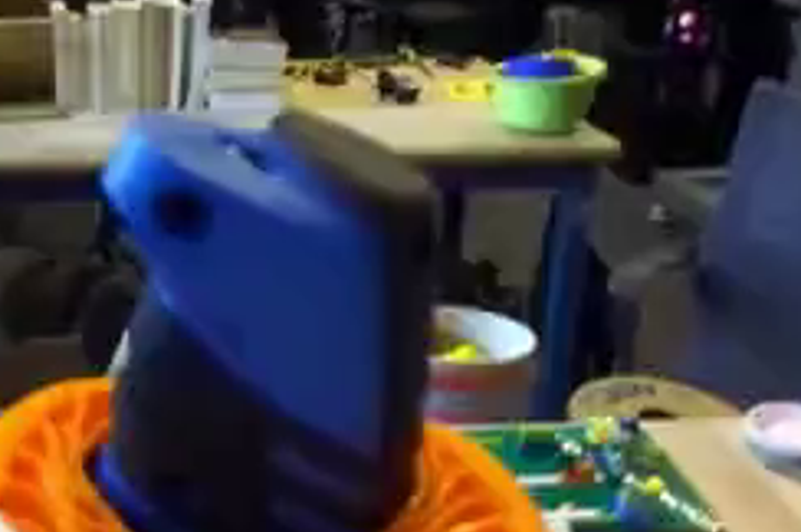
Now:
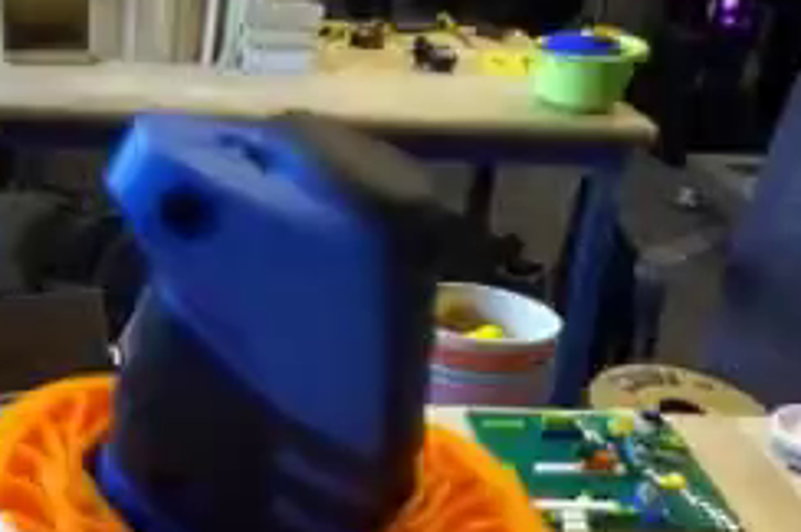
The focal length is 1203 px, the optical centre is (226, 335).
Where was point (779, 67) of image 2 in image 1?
[736, 79]
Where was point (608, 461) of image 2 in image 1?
[588, 471]
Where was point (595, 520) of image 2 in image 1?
[578, 528]
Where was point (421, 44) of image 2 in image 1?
[384, 77]
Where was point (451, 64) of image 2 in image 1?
[415, 95]
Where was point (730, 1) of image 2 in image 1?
[686, 18]
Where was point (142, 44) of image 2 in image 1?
[109, 94]
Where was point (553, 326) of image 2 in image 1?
[529, 344]
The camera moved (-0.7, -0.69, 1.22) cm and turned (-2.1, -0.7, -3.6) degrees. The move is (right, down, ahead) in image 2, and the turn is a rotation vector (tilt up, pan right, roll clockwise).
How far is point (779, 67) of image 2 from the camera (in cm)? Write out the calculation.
In image 1: (736, 79)
Lens distortion: small
With the camera's turn undone = (736, 79) rotated by (2.1, 0.7, 3.6) degrees = (774, 65)
Parallax in x = 774 - 779 = -5 px, too small to triangulate
Estimated depth ≈ 477.6 cm
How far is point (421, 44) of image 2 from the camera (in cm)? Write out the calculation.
In image 1: (384, 77)
Lens distortion: small
With the camera's turn undone = (384, 77) rotated by (2.1, 0.7, 3.6) degrees = (418, 41)
Parallax in x = 418 - 421 = -3 px, too small to triangulate
Estimated depth ≈ 257.8 cm
